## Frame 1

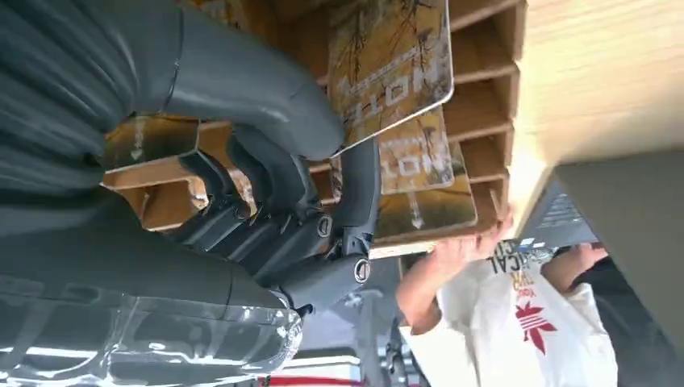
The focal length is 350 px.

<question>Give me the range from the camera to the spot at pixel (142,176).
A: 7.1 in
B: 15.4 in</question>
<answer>A: 7.1 in</answer>
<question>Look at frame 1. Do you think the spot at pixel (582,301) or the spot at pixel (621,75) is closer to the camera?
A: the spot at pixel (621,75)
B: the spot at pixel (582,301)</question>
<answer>A: the spot at pixel (621,75)</answer>
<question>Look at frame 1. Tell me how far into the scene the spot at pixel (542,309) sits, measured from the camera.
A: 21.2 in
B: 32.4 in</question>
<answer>B: 32.4 in</answer>
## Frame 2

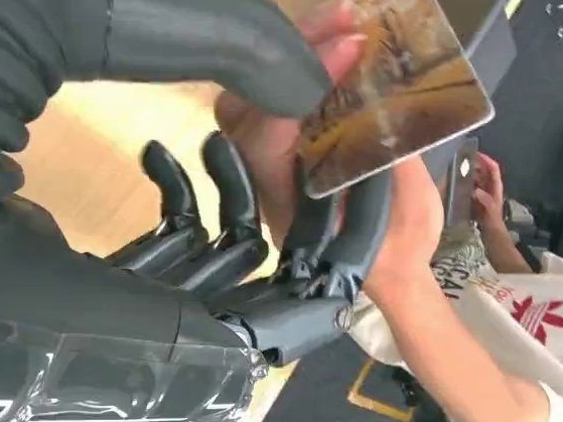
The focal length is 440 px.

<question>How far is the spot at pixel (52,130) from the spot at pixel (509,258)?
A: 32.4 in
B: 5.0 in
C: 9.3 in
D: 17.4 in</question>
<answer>A: 32.4 in</answer>
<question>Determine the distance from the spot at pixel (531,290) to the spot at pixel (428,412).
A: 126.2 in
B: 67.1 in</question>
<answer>B: 67.1 in</answer>
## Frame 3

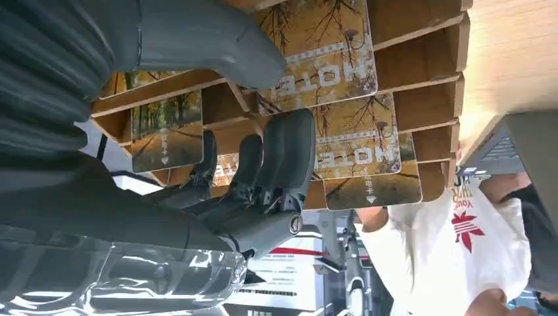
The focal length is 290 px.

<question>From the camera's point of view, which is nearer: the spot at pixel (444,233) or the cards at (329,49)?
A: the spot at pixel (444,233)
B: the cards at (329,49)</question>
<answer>B: the cards at (329,49)</answer>
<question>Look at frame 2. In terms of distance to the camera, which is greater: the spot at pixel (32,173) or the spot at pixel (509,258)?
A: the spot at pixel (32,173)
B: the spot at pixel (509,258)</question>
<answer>B: the spot at pixel (509,258)</answer>
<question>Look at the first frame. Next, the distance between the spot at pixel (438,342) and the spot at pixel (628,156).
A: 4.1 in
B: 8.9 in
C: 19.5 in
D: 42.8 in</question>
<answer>C: 19.5 in</answer>
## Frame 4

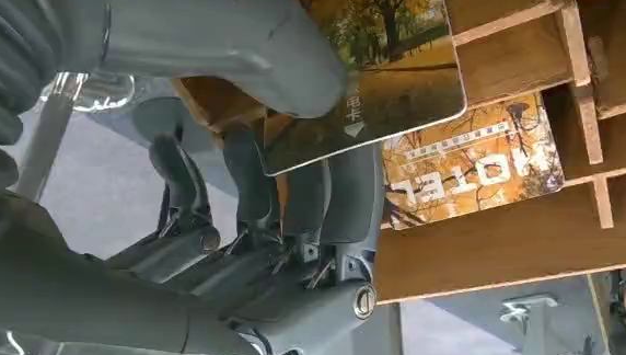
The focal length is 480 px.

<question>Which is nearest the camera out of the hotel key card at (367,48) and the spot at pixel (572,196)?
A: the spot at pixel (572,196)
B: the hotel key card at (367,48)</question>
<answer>B: the hotel key card at (367,48)</answer>
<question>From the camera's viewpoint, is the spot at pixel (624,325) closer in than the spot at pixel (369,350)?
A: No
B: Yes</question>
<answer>A: No</answer>
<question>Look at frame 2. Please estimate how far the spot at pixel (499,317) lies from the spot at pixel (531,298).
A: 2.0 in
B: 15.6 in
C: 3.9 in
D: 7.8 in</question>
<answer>C: 3.9 in</answer>
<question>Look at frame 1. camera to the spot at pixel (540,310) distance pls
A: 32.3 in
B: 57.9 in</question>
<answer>A: 32.3 in</answer>
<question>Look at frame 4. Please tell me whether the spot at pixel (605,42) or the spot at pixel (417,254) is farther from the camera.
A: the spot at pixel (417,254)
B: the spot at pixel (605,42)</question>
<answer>A: the spot at pixel (417,254)</answer>
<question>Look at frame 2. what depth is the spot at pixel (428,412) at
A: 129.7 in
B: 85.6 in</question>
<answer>B: 85.6 in</answer>
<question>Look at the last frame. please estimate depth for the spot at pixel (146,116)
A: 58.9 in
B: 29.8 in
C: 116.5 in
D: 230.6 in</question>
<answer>A: 58.9 in</answer>
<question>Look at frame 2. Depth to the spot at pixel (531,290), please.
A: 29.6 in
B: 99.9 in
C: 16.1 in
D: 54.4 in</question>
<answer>A: 29.6 in</answer>
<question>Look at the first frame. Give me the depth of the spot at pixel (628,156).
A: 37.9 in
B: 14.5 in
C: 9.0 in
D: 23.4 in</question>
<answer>B: 14.5 in</answer>
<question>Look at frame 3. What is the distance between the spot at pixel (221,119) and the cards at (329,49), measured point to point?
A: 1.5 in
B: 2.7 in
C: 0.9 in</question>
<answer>B: 2.7 in</answer>
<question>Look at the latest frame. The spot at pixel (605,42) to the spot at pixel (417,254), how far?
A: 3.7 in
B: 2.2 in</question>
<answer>A: 3.7 in</answer>
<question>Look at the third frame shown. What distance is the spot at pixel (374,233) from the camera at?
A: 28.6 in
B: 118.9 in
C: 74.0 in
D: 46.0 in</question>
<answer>A: 28.6 in</answer>
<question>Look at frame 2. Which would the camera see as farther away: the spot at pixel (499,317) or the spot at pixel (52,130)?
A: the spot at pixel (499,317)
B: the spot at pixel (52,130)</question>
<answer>A: the spot at pixel (499,317)</answer>
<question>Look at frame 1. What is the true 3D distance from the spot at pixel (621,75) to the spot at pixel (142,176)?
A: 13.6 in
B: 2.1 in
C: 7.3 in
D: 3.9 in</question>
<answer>A: 13.6 in</answer>
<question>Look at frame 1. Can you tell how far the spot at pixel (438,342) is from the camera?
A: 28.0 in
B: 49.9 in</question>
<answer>A: 28.0 in</answer>
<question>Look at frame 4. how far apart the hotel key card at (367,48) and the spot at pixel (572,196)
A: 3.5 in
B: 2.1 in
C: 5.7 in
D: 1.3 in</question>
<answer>A: 3.5 in</answer>
